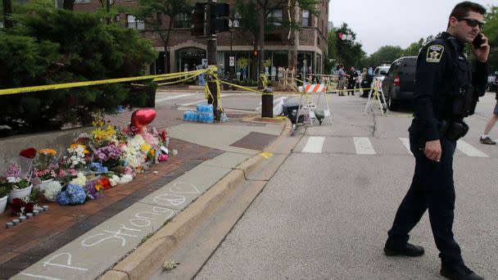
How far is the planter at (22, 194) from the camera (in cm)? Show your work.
Opposite edges: (9, 196), (32, 188)
Actual size: about 26.1 cm
Apparent size = sqrt((32 - 9)^2 + (196 - 188)^2) = 24 px
Focal length: about 450 px
Distance from the camera = focal length * actual size / apparent size = 450 * 26.1 / 24 = 489.4 cm
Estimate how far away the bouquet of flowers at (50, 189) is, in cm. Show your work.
Opposite edges: (52, 180), (52, 201)
Actual size: about 23.3 cm
Apparent size = 201 - 180 = 21 px
Distance from the camera = focal length * actual size / apparent size = 450 * 23.3 / 21 = 499.3 cm
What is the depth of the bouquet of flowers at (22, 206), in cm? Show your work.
Opposite edges: (10, 206), (34, 206)
Actual size: about 24.3 cm
Apparent size = 34 - 10 = 24 px
Distance from the camera = focal length * actual size / apparent size = 450 * 24.3 / 24 = 455.6 cm
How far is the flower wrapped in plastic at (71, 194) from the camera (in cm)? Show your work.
Opposite edges: (56, 197), (87, 197)
Actual size: about 33.5 cm
Apparent size = 87 - 56 = 31 px
Distance from the camera = focal length * actual size / apparent size = 450 * 33.5 / 31 = 486.3 cm
